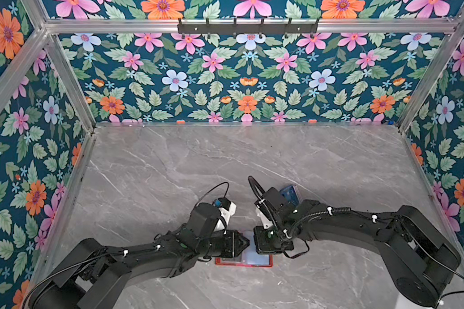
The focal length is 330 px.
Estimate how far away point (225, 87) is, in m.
1.148
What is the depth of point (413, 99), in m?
1.158
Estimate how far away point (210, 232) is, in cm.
73.4
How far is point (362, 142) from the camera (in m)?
1.176
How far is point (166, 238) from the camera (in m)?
0.674
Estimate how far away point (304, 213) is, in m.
0.680
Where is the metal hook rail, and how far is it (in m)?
(289, 29), 0.932 m
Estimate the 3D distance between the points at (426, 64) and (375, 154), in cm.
32.8
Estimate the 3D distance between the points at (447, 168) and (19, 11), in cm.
132.9
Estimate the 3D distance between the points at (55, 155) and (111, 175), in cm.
18.5
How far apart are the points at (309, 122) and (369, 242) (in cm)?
76.9
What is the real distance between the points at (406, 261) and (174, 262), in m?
0.401
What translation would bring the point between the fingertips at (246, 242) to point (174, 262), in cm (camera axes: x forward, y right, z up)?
-25.0, -15.1, 3.0
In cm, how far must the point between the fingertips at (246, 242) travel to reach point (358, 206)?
38.4
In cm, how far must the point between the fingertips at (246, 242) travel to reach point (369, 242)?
40.6
